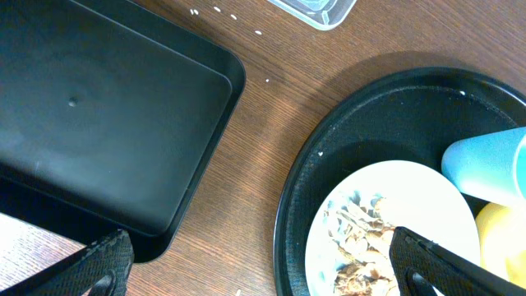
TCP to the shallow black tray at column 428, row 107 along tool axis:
0.213 meters
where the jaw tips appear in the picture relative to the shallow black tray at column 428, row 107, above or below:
below
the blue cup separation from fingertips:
0.243 meters
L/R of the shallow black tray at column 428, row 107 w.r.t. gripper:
right
